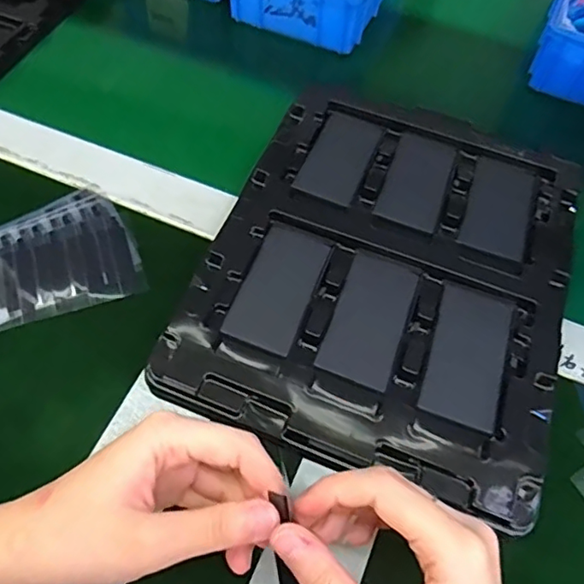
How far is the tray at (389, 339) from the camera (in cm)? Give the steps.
Edge pixels: (159, 336), (544, 480)
Actual span ≈ 27.8 cm
Apparent span = √((544 - 159)² + (480 - 336)²) = 411 px
Focal length ≈ 560 px
Distance from the camera = focal length · actual span / apparent span = 560 · 27.8 / 411 = 37.9 cm
